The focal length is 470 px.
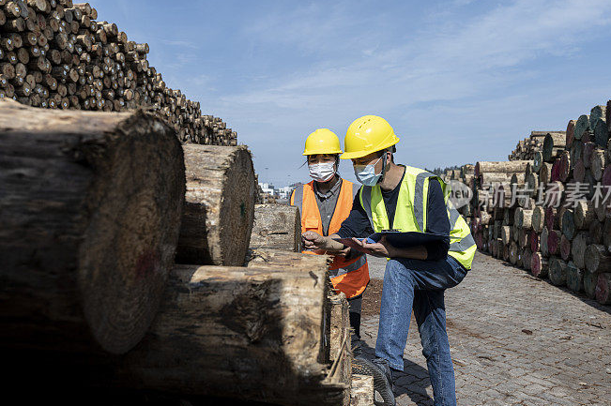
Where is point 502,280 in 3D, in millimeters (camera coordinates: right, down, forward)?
(4099, 1624, 10055)

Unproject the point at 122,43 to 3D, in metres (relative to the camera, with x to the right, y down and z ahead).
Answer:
(-2.95, -2.57, 7.32)

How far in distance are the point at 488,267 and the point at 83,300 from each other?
1188cm

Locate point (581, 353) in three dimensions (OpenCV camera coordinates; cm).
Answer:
(314, 171, 556)

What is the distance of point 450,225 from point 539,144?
49.6 feet

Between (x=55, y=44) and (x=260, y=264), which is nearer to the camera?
(x=260, y=264)

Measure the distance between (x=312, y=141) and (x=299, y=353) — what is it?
3.46m

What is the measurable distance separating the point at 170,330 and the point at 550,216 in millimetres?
9956

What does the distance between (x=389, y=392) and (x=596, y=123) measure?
7395mm

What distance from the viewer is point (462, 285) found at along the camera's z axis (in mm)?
9389

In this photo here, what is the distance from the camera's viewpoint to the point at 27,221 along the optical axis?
3.51 ft

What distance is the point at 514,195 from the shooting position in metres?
12.4

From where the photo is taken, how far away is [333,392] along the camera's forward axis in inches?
62.9

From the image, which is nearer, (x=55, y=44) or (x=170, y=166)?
(x=170, y=166)

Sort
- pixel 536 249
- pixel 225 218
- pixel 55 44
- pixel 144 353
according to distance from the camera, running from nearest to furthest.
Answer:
pixel 144 353 → pixel 225 218 → pixel 55 44 → pixel 536 249

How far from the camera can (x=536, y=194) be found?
11209 millimetres

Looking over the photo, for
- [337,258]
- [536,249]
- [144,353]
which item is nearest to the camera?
[144,353]

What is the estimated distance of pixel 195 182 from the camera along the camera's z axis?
2.11 m

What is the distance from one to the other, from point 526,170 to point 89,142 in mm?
12251

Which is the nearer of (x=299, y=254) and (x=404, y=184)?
(x=299, y=254)

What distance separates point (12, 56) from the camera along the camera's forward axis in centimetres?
524

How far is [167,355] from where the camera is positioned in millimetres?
1588

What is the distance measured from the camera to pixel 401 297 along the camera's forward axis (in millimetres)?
3243
